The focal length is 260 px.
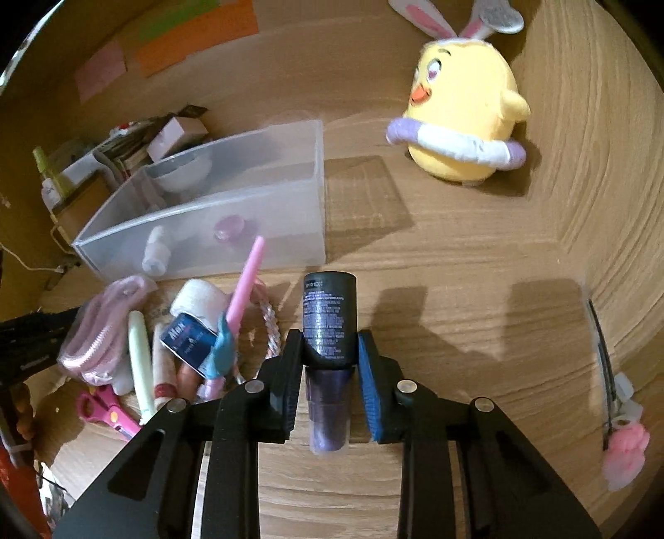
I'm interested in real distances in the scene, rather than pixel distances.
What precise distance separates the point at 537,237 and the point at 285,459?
280 millimetres

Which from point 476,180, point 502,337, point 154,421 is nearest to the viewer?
point 154,421

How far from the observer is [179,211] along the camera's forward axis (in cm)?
15.2

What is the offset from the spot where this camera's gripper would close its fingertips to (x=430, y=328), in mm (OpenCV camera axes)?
(65, -3, 23)

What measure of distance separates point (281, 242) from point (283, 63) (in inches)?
11.10

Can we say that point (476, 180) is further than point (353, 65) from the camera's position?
No

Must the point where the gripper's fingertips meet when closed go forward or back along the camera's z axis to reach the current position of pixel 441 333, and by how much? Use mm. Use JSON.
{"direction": "forward", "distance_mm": 19}

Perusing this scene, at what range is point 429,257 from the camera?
192 mm

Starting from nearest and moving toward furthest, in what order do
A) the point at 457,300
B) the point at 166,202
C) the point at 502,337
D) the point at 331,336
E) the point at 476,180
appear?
1. the point at 331,336
2. the point at 502,337
3. the point at 457,300
4. the point at 476,180
5. the point at 166,202

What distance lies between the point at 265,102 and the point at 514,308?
1.281ft

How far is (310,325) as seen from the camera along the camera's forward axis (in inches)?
4.29

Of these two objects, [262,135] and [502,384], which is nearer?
[502,384]

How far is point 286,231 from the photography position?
17.5 centimetres

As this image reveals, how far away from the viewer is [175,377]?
12.5cm

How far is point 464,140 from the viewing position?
0.177 metres

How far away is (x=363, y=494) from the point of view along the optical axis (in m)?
0.092

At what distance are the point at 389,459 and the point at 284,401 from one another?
78 millimetres

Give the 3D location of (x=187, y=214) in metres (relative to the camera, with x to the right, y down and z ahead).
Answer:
(-0.096, -0.042, 0.155)

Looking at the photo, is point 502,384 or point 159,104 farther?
point 159,104

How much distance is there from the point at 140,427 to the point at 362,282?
193 mm

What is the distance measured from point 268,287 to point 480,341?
157 millimetres

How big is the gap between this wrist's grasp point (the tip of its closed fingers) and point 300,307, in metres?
0.054

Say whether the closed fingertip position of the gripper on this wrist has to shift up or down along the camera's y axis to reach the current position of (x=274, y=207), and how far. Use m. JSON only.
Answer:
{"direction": "up", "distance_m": 0.080}

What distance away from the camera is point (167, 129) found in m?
0.263

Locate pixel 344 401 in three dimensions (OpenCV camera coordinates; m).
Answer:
(0.008, 0.056, 0.104)

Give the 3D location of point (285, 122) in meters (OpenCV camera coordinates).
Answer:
(-0.062, -0.229, 0.331)

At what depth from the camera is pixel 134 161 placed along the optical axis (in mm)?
266
